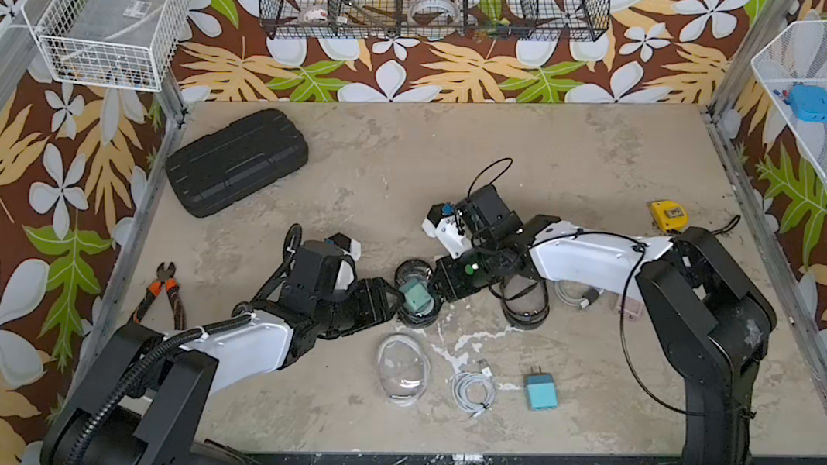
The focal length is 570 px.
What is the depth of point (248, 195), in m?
1.084
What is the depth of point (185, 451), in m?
0.469
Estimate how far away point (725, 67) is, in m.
1.195
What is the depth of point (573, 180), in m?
1.114
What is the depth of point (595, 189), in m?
1.109
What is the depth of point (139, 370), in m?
0.500
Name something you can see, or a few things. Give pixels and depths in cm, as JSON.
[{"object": "white usb cable", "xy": [460, 389], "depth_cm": 85.6}, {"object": "blue object in basket", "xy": [810, 101], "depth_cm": 87.5}, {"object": "black hard plastic case", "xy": [207, 172], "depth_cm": 104.4}, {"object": "yellow tape measure", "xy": [671, 216], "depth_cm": 103.7}, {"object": "white wire basket", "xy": [117, 12], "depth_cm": 87.1}, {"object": "teal charger plug", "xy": [541, 387], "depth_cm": 85.1}]
